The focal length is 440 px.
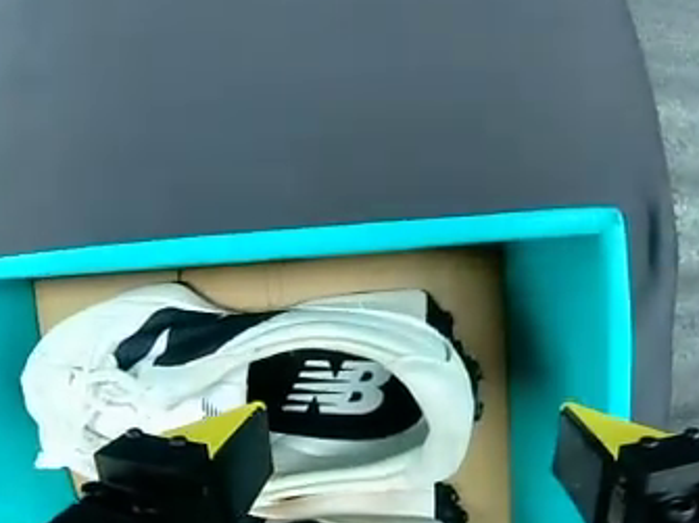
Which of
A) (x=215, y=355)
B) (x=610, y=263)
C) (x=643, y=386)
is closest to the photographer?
(x=610, y=263)

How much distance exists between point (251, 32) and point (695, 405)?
44.2 centimetres

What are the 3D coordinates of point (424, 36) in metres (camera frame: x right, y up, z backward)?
(0.047, 0.153, -0.269)

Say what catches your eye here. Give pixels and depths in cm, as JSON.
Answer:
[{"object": "teal shoebox", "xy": [564, 338], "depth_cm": 16.8}]

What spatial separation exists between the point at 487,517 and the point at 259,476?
0.229 m

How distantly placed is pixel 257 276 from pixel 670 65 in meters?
0.346

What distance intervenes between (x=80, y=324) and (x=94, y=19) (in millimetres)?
255

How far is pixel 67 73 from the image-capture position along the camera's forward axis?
0.967 feet

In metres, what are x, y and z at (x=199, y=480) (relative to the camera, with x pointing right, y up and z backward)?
(-0.030, -0.042, -0.074)

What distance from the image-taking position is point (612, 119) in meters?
0.256

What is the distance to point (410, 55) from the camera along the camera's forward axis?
27.0cm

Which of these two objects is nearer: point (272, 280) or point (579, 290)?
point (579, 290)

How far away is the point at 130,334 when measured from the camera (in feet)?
0.735

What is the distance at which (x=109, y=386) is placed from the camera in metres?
0.188

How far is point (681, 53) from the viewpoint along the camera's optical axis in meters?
0.250

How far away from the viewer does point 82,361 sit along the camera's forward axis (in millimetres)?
211

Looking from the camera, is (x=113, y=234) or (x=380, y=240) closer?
(x=380, y=240)

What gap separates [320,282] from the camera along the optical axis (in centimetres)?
27.1
